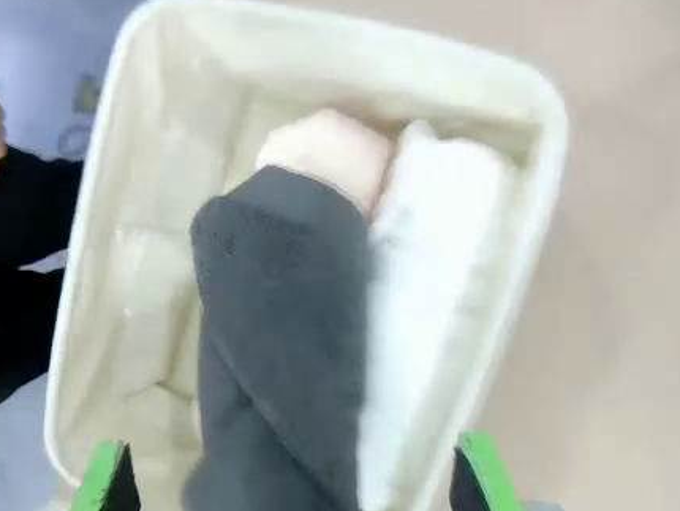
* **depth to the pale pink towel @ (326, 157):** 31.0 cm
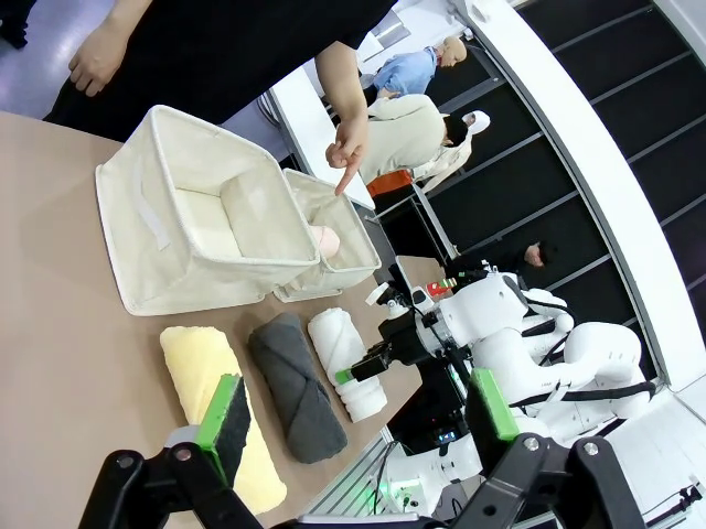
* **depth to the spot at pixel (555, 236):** 403.7 cm
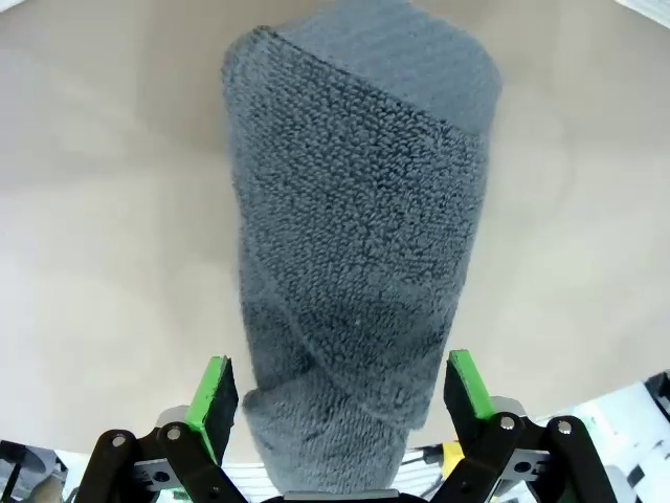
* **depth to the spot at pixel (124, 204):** 15.0 cm
